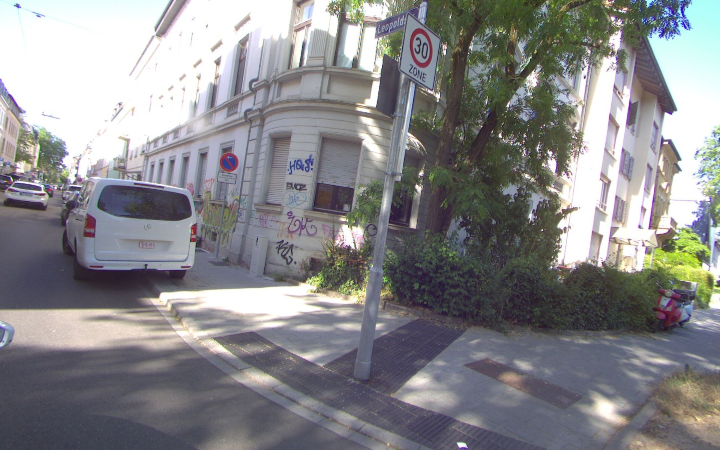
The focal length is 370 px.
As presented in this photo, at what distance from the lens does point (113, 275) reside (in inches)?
305

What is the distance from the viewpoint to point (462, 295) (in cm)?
704

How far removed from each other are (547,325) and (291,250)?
5865 mm

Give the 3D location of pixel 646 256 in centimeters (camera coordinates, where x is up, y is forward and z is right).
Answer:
(-143, 2597, 1998)

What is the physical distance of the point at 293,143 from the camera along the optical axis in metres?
9.42

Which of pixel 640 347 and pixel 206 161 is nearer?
pixel 640 347

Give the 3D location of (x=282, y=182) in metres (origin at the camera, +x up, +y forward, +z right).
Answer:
(1.36, 9.89, -2.13)

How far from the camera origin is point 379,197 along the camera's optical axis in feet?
24.5

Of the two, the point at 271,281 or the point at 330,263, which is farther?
the point at 271,281

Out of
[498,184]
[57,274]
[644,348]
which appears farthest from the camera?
[498,184]

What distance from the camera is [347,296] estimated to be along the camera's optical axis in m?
7.79

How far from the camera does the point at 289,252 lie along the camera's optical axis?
30.2ft

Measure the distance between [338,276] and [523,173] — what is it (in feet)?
16.2

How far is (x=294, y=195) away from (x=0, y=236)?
861cm

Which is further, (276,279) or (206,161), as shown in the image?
(206,161)

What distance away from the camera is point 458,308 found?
698 centimetres

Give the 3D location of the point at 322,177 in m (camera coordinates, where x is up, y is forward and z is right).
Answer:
(1.38, 9.29, -0.99)

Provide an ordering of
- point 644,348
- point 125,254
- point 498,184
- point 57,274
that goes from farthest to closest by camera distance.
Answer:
1. point 498,184
2. point 644,348
3. point 57,274
4. point 125,254

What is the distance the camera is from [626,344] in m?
7.68

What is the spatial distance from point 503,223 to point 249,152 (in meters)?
7.44

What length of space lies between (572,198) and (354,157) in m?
13.3

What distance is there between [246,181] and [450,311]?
721 centimetres

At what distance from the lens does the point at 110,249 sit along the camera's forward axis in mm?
6341
